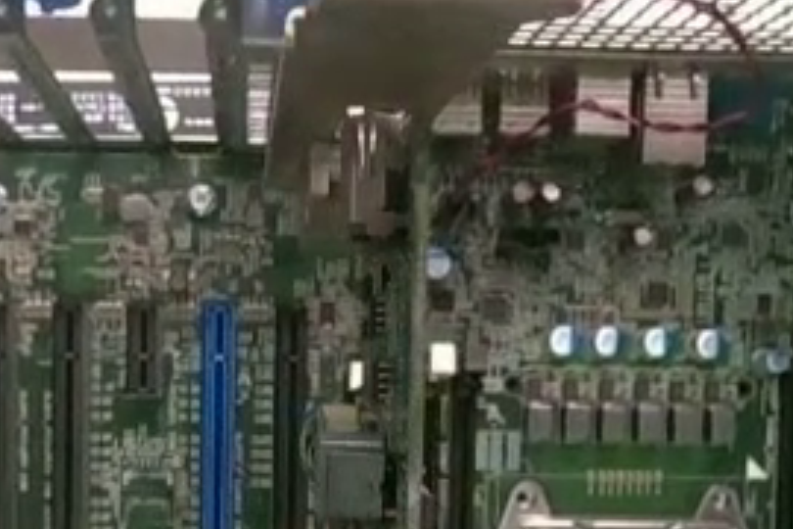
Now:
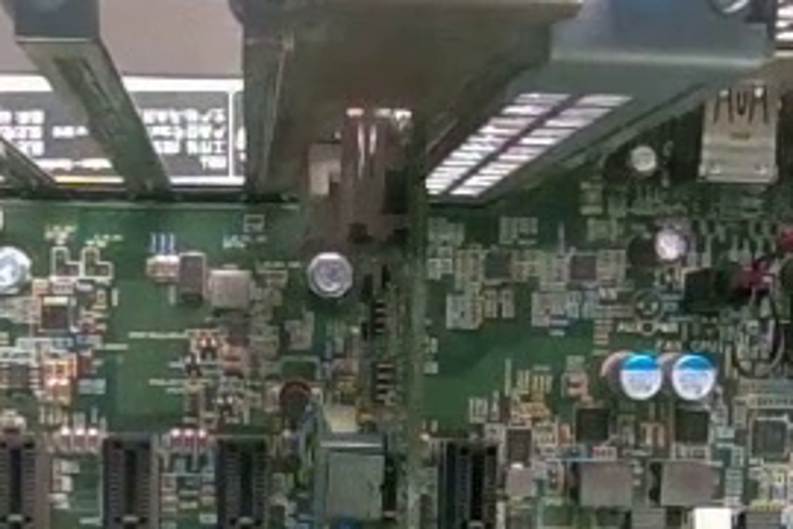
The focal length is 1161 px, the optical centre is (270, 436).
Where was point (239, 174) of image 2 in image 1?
[141, 135]
